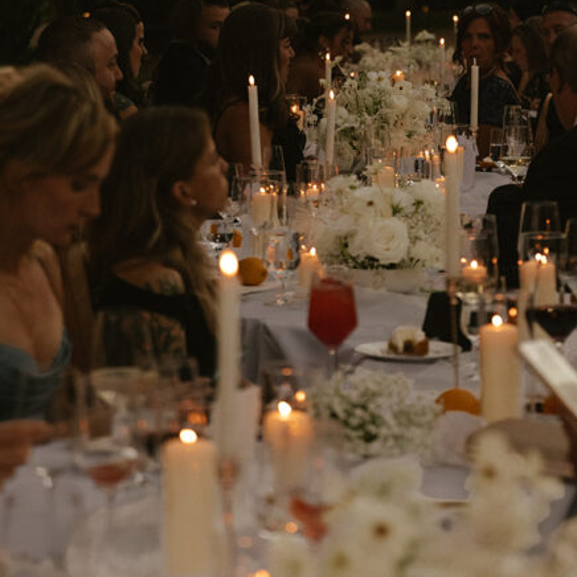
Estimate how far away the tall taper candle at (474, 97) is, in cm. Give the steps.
Opposite edges: (474, 59), (473, 134)
Real span ~ 33.7 cm
Span in pixels = sqrt((474 - 473)**2 + (134 - 59)**2) = 75 px
Focal length ~ 1580 px
Depth = focal length * real span / span in pixels = 1580 * 33.7 / 75 = 709.9 cm
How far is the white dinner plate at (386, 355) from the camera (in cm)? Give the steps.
Opposite edges: (353, 353), (451, 353)
Real span ~ 25.0 cm
Span in pixels = 451 - 353 = 98 px
Depth = focal length * real span / span in pixels = 1580 * 25.0 / 98 = 403.1 cm
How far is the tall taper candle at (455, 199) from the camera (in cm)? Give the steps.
Opposite edges: (453, 135), (453, 282)
Real span ~ 37.0 cm
Span in pixels = 282 - 135 = 147 px
Depth = focal length * real span / span in pixels = 1580 * 37.0 / 147 = 397.7 cm
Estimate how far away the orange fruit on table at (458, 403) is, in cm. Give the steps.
Opposite edges: (435, 399), (480, 404)
Real span ~ 9.8 cm
Span in pixels = sqrt((480 - 435)**2 + (404 - 399)**2) = 45 px
Depth = focal length * real span / span in pixels = 1580 * 9.8 / 45 = 344.1 cm
